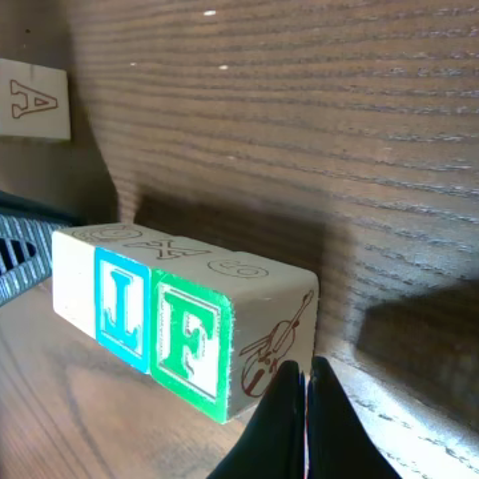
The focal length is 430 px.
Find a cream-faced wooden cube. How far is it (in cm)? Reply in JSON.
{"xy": [21, 105], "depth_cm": 17.5}
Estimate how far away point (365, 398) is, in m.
0.105
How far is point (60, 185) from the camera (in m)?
0.204
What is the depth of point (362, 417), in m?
0.106
